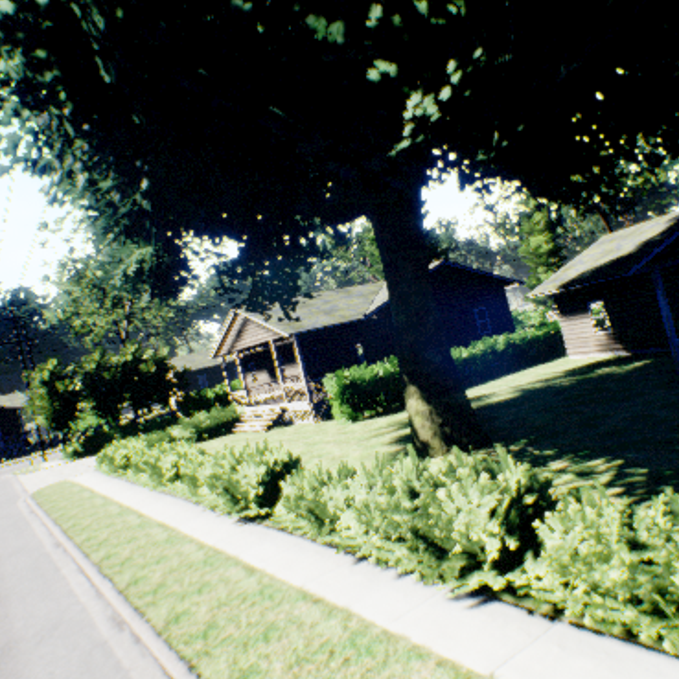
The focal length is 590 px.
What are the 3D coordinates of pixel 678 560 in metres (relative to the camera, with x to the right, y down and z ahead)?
(3.47, 2.24, 5.93)

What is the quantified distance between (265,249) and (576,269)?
19.3 metres

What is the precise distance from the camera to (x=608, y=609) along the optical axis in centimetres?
590

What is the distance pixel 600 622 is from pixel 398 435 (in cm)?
1418

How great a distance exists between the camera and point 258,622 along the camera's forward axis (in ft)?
27.3

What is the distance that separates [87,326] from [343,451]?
46644mm

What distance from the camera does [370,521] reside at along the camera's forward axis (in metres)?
9.74

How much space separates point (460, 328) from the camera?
34.2 metres

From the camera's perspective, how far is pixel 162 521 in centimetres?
1590

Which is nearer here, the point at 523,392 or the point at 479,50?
the point at 479,50

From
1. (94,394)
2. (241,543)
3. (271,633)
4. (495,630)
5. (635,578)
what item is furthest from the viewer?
(94,394)

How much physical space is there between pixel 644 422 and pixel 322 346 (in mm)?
24233

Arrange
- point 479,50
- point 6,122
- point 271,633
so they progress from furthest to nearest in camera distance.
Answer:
point 6,122 > point 479,50 > point 271,633

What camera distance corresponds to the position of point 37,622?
36.1ft

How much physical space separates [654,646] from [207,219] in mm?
12622

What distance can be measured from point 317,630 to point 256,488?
6.27 m

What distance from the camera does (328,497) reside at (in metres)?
11.2

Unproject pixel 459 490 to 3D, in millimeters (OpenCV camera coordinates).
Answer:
(1653, 2040, 8040)

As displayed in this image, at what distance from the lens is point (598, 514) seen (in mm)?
6765

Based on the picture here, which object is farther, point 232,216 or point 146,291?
point 146,291

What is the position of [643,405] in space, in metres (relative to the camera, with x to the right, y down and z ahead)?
(8.22, 1.76, 15.51)

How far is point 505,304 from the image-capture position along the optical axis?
36.4 metres
